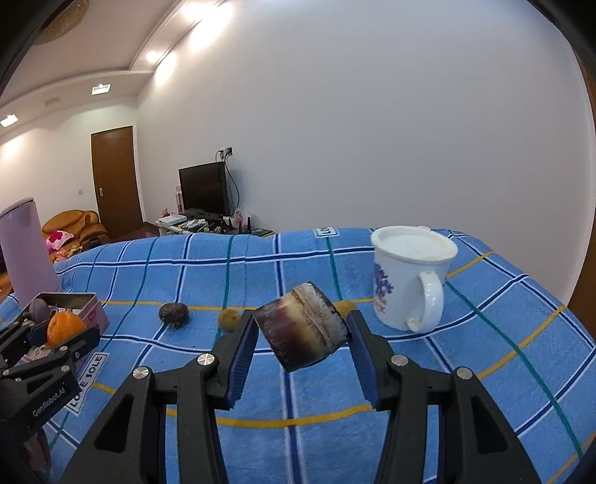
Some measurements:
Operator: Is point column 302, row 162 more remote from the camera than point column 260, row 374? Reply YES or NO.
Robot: YES
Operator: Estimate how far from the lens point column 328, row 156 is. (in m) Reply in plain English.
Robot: The distance from the camera to point column 328, row 156 is 1.194 m.
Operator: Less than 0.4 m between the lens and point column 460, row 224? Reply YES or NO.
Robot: NO
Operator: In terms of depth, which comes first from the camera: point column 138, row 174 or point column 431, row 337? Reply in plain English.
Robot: Of point column 138, row 174 and point column 431, row 337, the shallower in depth is point column 431, row 337.
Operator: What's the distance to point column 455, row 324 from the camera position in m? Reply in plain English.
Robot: From the lens, point column 455, row 324 is about 0.218 m away.
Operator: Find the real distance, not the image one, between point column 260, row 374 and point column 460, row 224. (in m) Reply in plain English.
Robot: From point column 260, row 374 to point column 460, row 224 it is 1.090 m.
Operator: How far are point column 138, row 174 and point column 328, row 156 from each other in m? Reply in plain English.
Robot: The distance from point column 138, row 174 to point column 328, row 156 is 3.949 m.
